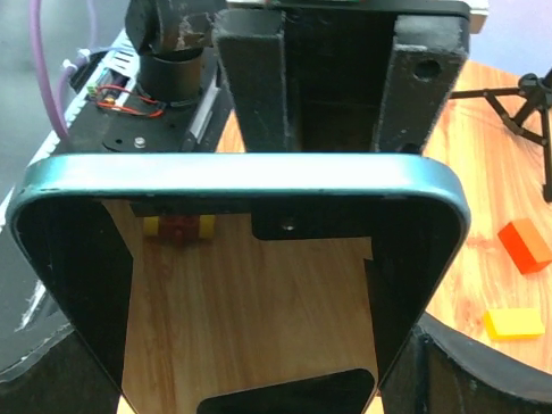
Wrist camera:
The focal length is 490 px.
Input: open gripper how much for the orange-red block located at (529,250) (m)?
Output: 0.036 metres
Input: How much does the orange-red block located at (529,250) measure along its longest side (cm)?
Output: It's about 5.4 centimetres long.
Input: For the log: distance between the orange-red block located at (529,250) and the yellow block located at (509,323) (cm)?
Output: I'd say 8.4 centimetres.
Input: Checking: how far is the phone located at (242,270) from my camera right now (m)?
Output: I'd say 0.082 metres.
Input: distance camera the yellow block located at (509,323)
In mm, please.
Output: 434 millimetres, roughly.
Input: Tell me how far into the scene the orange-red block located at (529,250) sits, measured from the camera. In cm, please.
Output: Maybe 47.3 centimetres.
